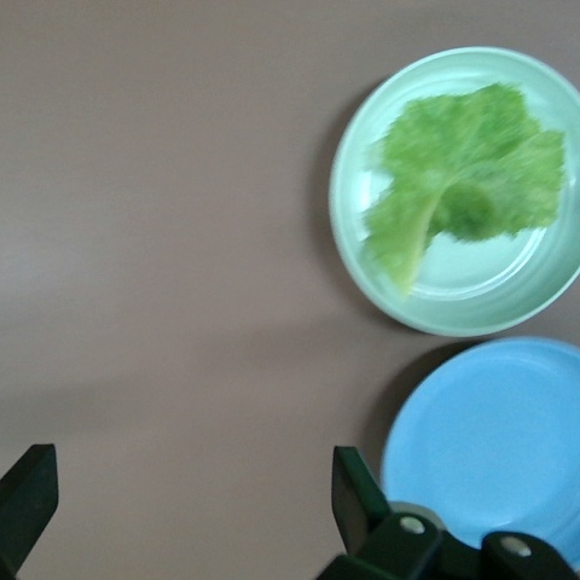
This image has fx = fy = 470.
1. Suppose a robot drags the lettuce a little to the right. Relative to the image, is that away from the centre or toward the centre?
away from the centre
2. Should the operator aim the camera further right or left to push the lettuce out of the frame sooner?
left
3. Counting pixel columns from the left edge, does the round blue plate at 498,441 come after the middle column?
yes
